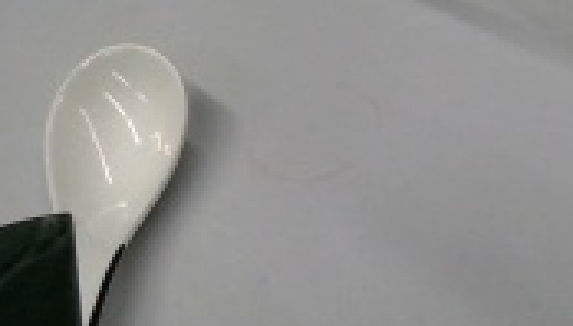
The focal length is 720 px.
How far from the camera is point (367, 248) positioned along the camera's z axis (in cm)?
17.4

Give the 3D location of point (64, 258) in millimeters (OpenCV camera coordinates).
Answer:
(-25, 11, 83)

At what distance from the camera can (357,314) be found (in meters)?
0.16

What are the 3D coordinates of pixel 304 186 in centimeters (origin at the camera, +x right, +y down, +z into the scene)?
(0.5, 0.6, 19.4)

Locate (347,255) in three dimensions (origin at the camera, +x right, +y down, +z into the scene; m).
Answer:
(0.015, 0.023, 0.174)

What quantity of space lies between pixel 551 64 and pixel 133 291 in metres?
0.13

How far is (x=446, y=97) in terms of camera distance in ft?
0.67

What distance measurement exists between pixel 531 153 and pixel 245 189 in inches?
3.04

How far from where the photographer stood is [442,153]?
190 mm

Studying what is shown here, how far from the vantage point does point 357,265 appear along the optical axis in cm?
17.1

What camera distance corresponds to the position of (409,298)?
0.530 feet

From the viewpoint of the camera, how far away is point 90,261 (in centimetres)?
18.4

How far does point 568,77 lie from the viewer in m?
0.20

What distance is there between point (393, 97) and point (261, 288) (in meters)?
0.07

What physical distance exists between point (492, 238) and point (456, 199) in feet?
0.05

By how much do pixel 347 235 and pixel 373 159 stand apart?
26mm

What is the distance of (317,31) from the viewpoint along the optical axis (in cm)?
24.0
